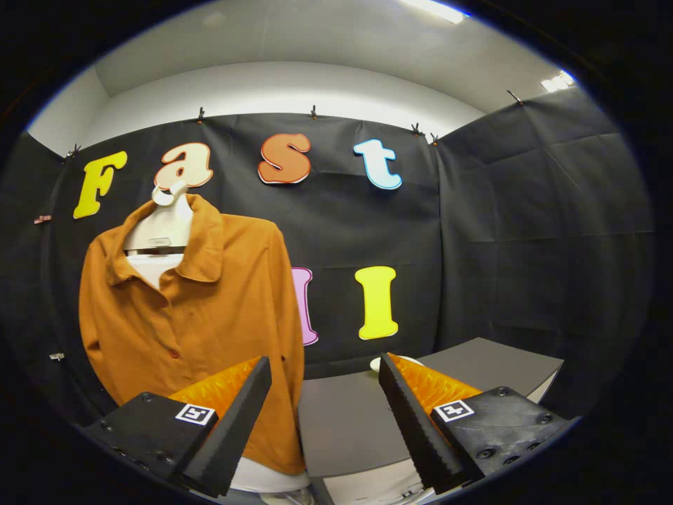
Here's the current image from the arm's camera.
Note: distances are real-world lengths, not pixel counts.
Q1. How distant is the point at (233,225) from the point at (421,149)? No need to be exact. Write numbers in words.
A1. one hundred twelve centimetres

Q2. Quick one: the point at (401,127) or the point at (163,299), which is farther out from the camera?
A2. the point at (401,127)

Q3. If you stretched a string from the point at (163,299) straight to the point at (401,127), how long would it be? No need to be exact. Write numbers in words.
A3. one hundred thirty-one centimetres

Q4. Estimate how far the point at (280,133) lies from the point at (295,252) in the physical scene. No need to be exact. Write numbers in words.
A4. fifty-seven centimetres

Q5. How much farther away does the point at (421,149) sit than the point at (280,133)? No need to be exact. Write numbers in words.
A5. twenty-six centimetres

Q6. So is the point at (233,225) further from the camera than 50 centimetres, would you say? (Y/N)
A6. N

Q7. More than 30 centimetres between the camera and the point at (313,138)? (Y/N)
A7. Y

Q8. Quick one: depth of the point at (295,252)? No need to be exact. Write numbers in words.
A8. seventy-nine centimetres

